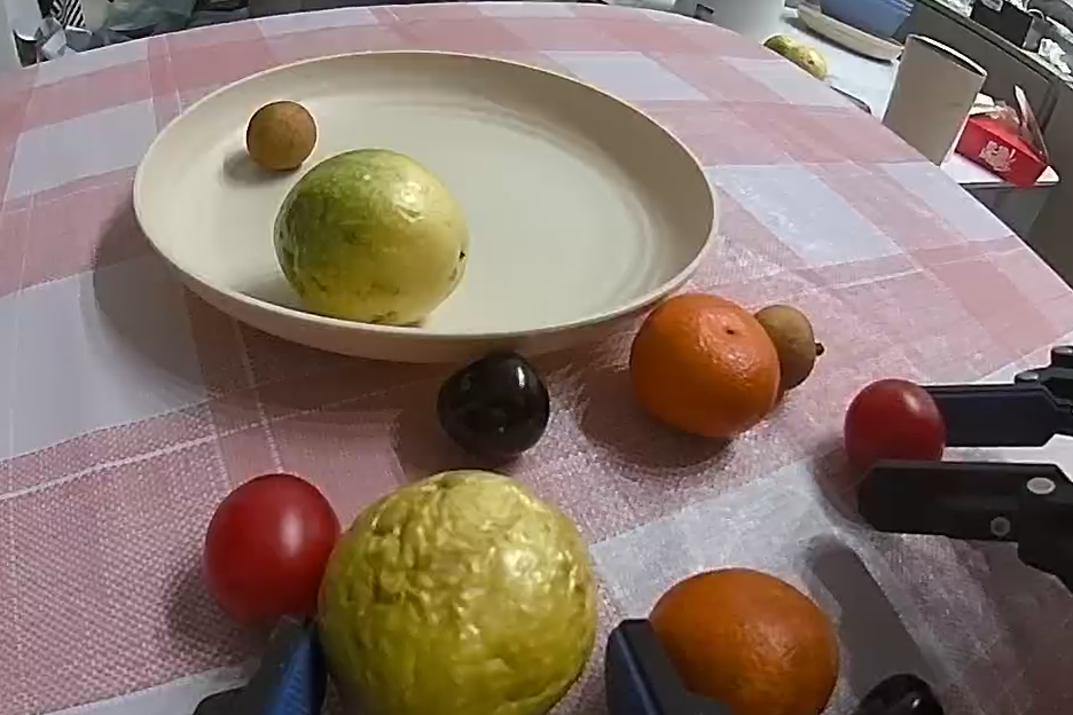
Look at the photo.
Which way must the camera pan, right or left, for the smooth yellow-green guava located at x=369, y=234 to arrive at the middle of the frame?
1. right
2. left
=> 2
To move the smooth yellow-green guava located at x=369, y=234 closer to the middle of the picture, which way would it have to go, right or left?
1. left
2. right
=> 2
